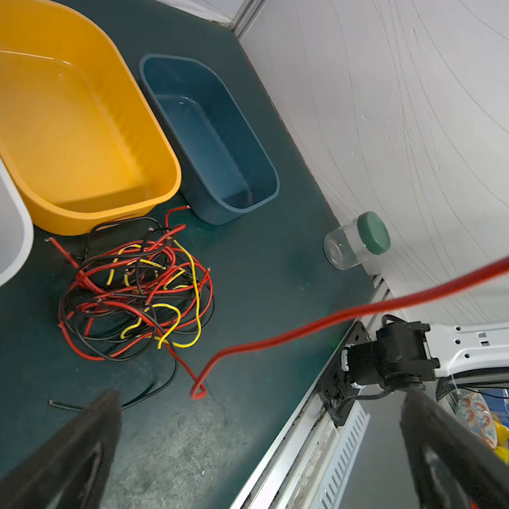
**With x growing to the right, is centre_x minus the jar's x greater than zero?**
no

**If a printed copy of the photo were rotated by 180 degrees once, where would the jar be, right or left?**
left

